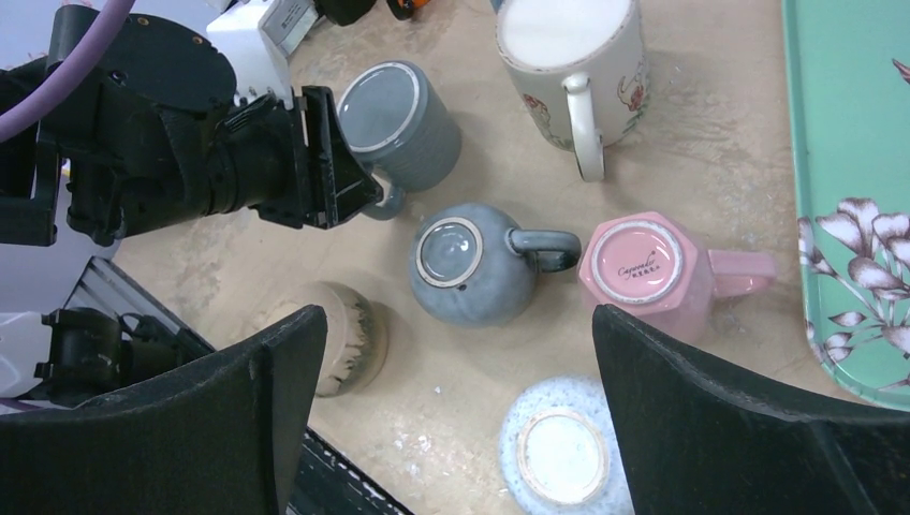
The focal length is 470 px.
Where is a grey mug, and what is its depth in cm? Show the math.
Pixel: (399, 128)
Edges: (354, 80), (424, 190)
Apparent span = √((424 − 354)² + (190 − 80)²) = 130 px
True span ≈ 11.7 cm
Distance = focal length × true span ÷ apparent span = 470 × 11.7 ÷ 130 = 42.3 cm
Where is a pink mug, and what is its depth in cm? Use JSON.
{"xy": [649, 270], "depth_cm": 24.9}
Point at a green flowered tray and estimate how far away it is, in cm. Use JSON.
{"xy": [848, 34], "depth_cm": 33.6}
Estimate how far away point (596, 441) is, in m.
0.258
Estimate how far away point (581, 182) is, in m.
0.398
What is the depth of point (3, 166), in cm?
20.8
